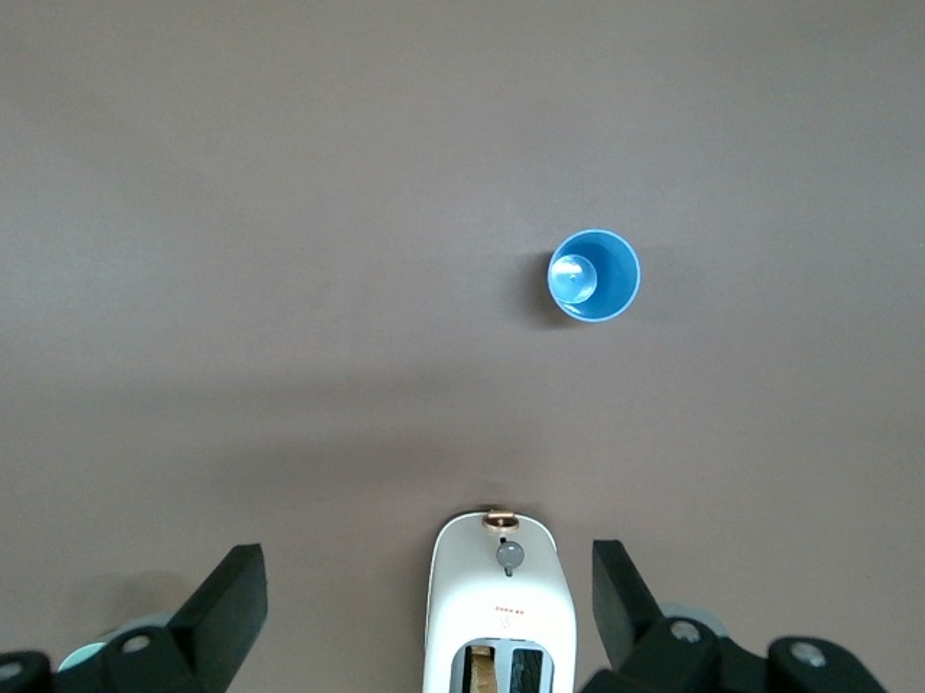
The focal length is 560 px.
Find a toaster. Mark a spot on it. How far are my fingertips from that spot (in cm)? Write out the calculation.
Where the fingertips would meet: at (429, 552), depth ≈ 16.4 cm
Toaster: at (502, 598), depth ≈ 47.3 cm
Ahead = object depth − fingertip depth = 47.3 − 16.4 = 30.9 cm
Right of the fingertips ≈ 4.1 cm
Down from the fingertips ≈ 15.3 cm
Distance = √(ahead² + right² + down²) = √(30.9² + 4.1² + 15.3²) = 34.7 cm
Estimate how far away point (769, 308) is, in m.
0.61
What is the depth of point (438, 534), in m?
0.64
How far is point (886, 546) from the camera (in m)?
0.64
